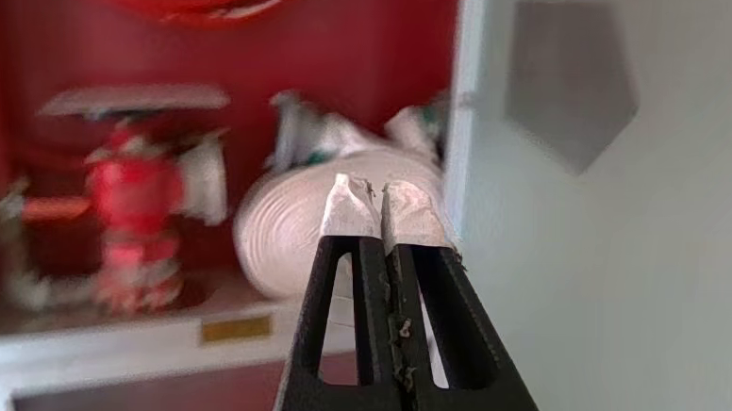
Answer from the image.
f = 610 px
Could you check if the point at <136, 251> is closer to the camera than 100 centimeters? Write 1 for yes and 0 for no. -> 1
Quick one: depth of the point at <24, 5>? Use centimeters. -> about 68.9 centimeters
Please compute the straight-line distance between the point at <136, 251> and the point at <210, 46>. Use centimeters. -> about 27.2 centimeters
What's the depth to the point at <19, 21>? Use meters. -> about 0.692 meters
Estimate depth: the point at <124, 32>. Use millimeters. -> about 737 millimeters
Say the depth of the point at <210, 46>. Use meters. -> about 0.774 meters
